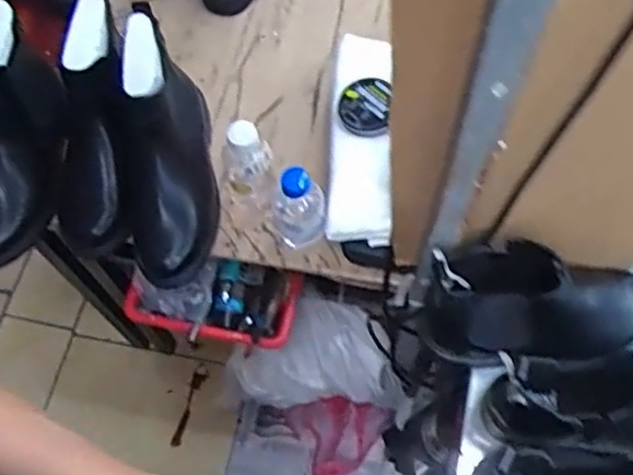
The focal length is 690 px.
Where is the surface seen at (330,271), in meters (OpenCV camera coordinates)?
(0.017, 0.041, 0.824)

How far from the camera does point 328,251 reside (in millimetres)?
826

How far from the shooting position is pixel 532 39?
36.3 centimetres

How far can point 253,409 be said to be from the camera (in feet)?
4.888

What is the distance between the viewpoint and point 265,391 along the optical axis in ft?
3.600

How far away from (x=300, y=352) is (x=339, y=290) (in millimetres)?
124

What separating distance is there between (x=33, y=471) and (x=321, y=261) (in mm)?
475

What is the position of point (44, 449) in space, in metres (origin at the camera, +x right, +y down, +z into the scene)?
(-0.152, 0.118, 0.395)

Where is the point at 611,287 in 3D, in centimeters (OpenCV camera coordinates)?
(29.3, 4.9, 67.5)

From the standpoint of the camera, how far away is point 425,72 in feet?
1.591

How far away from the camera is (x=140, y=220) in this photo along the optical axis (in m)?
0.863

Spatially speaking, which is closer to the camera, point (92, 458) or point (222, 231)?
point (92, 458)

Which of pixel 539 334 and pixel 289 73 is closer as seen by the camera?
pixel 539 334

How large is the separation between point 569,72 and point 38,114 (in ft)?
2.153

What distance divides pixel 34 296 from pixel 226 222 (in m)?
0.978

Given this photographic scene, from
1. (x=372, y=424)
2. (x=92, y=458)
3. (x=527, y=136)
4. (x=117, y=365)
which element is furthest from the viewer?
(x=117, y=365)

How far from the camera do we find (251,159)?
766 mm

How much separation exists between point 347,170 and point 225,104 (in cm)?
23.4

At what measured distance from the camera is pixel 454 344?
67.4 centimetres

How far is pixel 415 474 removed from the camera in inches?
55.54

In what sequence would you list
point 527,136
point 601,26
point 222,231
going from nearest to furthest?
1. point 601,26
2. point 527,136
3. point 222,231

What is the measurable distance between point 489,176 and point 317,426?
97.7 centimetres

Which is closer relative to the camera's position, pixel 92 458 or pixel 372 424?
pixel 92 458
